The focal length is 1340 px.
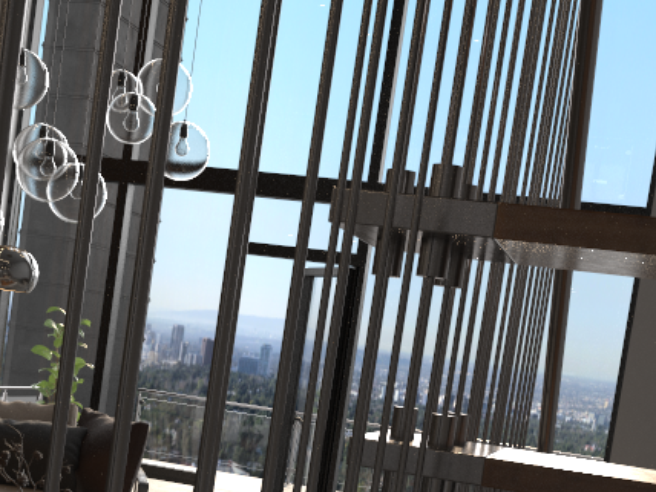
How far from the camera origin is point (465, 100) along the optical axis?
8962 mm

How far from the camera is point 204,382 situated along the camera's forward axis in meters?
9.13

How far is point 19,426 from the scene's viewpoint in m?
7.41

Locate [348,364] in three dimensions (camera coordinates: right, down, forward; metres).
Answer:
(0.14, 0.77, 8.83)

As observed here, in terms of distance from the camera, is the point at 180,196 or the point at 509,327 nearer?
the point at 509,327

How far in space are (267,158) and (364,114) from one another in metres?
8.38

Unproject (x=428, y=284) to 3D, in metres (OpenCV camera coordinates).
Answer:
(0.09, 0.03, 1.19)

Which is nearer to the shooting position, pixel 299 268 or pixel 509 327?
pixel 299 268

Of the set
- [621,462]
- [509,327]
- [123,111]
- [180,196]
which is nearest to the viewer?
[509,327]

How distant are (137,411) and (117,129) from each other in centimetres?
454

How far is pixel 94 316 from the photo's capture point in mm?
9354

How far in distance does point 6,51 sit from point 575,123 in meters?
1.75

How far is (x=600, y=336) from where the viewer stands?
8.63 metres

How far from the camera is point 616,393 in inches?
333

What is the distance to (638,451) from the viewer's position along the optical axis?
824 centimetres

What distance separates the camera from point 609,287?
28.4ft

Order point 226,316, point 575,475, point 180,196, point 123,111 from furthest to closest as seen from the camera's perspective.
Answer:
1. point 180,196
2. point 123,111
3. point 575,475
4. point 226,316

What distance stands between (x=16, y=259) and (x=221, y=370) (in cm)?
607

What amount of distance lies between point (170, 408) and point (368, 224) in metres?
8.17

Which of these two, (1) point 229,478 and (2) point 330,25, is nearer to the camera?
(2) point 330,25

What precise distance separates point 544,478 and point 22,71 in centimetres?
437

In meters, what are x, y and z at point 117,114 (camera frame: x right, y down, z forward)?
(-0.77, -0.48, 4.97)

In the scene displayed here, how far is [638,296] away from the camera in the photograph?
27.4 feet
